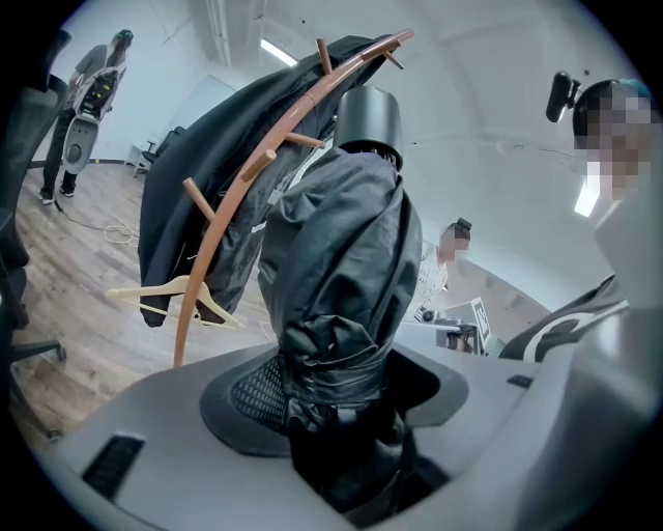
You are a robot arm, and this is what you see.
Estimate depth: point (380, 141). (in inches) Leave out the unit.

3.4

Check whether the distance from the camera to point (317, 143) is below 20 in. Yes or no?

Yes.

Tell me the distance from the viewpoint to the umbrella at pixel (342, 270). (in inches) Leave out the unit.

2.9

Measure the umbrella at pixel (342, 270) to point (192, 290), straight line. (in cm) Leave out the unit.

39.3

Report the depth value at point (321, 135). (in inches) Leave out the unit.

13.2

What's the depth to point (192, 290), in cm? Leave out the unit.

28.6

